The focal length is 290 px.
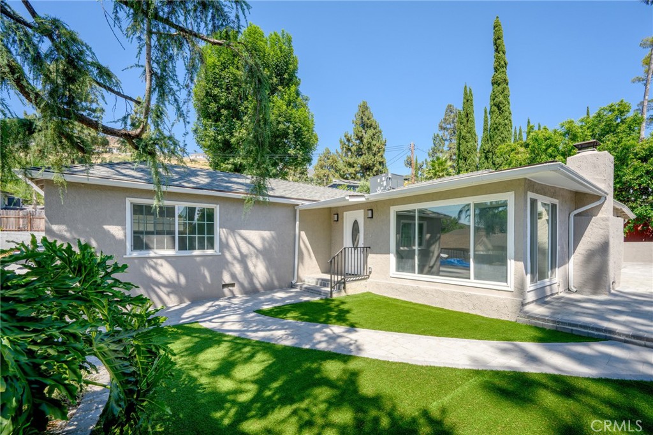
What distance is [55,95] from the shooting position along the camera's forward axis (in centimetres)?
477

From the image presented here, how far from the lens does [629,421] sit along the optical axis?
2.94m

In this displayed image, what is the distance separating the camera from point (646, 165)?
14.8m

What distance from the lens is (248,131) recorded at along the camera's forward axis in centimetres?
613

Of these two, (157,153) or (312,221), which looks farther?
(312,221)

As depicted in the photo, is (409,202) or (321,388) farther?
(409,202)

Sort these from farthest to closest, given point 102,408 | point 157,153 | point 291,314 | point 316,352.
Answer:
point 291,314 > point 157,153 > point 316,352 > point 102,408

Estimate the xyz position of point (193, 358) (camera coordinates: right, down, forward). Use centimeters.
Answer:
(-214, 226, 463)

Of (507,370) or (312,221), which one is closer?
(507,370)

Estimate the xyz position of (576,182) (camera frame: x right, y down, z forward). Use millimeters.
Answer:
(5588, -790, 6430)

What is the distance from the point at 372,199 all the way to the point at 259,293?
4935 millimetres

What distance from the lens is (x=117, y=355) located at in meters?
2.01

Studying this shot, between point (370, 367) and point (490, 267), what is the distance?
4.24m

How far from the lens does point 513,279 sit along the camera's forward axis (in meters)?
6.34

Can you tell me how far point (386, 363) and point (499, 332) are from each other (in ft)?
9.10

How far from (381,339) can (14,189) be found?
9.22 m

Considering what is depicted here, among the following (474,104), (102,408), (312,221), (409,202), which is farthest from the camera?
(474,104)

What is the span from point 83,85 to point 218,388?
573 centimetres

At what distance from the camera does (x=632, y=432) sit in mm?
2812

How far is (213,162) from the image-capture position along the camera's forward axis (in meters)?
20.0

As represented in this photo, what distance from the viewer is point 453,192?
741 cm

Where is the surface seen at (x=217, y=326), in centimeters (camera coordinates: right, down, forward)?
(-238, 238, 629)

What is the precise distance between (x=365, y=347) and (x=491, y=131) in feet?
75.9
